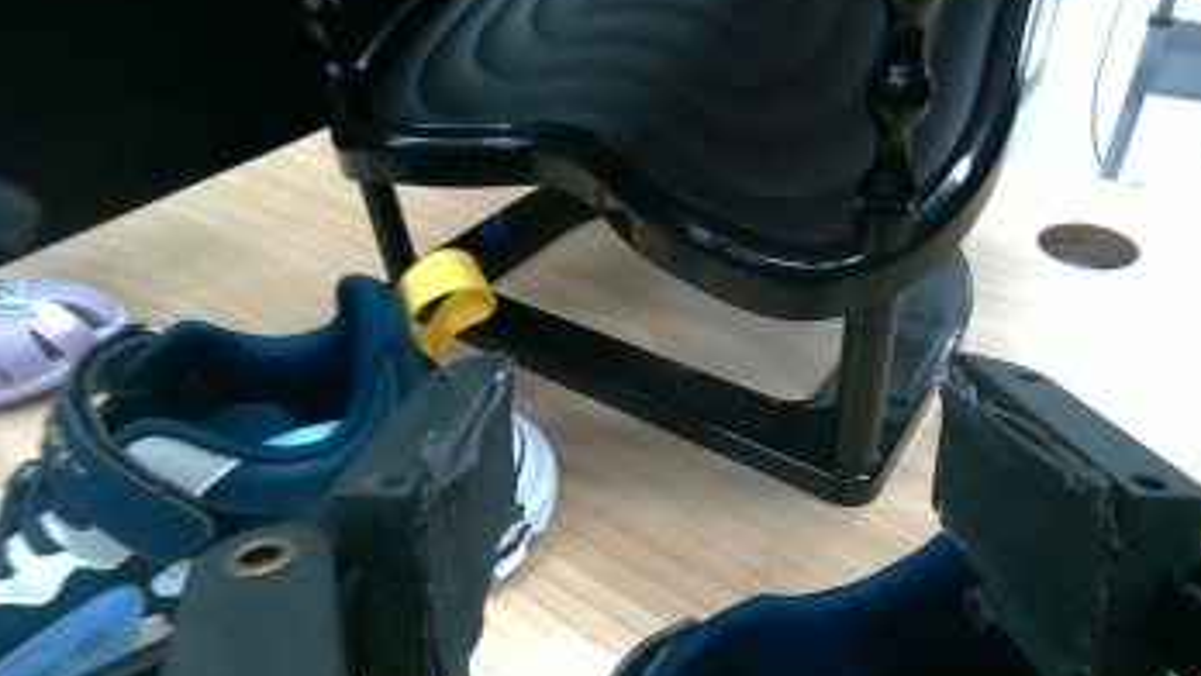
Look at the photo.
Question: Could you tell me the width of the strap at <446, 294>, in meters?
Answer: Measured across, the strap at <446, 294> comes to 0.027 m.

